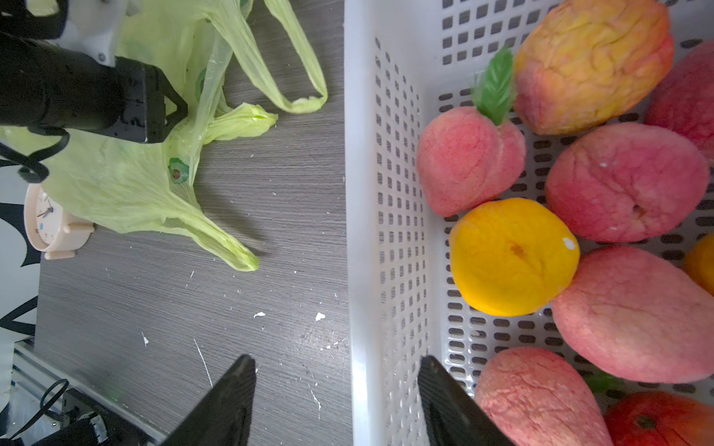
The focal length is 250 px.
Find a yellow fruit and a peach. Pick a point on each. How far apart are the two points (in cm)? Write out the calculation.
Yellow fruit: pixel (514, 246), depth ~ 14.0 cm
Peach: pixel (626, 184), depth ~ 12.8 cm
Difference across the image ~ 5.8 cm
Depth difference = 14.0 - 12.8 = 1.2 cm
Distance = sqrt(difference across the image**2 + depth difference**2) = sqrt(5.8**2 + 1.2**2) = 5.9 cm
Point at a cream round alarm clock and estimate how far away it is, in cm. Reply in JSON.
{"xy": [58, 233], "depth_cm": 37.6}
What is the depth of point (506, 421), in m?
0.141
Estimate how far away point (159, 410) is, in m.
0.334
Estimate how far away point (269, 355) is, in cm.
26.9
